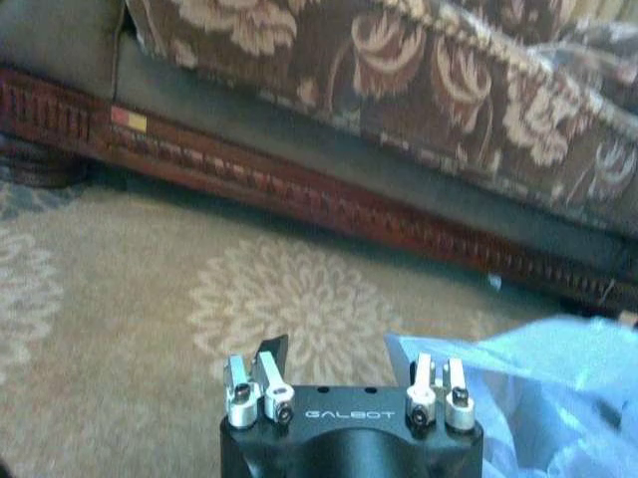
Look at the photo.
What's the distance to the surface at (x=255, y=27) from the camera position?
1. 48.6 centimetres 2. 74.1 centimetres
1
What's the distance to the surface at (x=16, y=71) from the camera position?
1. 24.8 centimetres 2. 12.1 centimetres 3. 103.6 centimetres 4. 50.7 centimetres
4
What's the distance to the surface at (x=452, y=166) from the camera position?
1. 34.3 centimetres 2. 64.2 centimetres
2
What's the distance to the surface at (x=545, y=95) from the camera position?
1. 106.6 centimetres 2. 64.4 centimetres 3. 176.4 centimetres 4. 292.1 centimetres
2
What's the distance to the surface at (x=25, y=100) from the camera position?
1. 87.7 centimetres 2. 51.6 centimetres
2
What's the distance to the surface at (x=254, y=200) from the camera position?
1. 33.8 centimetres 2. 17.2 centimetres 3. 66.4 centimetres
3
